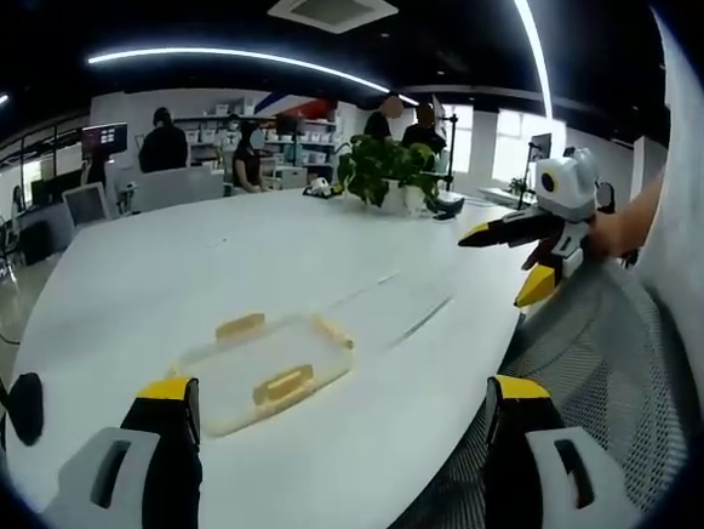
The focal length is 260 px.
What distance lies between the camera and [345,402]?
0.214 meters

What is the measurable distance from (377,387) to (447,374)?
0.081 metres

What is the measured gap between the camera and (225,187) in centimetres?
228.5

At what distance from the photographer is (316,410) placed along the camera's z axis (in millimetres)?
202

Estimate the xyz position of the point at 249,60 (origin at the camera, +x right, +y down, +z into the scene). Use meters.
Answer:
(-1.906, -3.733, 3.311)

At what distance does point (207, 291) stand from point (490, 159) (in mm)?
5683

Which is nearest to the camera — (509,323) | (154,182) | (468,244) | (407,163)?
(468,244)

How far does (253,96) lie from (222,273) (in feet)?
18.851

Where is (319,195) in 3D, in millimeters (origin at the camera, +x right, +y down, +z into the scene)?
(-151, -315, 1150)

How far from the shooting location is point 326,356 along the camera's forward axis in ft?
0.879

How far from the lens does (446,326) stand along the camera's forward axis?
328mm

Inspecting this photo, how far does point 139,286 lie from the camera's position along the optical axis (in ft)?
1.110

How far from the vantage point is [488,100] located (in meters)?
4.035

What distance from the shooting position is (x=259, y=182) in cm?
239.2

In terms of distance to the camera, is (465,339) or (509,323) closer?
(465,339)

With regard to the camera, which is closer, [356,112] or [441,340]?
[441,340]

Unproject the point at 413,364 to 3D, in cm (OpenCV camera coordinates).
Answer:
(6.8, 11.1, 26.4)

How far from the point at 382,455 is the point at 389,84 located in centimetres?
602.2

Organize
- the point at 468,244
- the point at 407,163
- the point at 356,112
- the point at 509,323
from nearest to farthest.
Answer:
the point at 468,244
the point at 509,323
the point at 407,163
the point at 356,112

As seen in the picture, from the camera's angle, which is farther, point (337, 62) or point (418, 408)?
point (337, 62)

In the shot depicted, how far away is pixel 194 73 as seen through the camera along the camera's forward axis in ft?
10.478

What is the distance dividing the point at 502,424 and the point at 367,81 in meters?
6.041

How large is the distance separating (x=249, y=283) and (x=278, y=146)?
455.2 cm
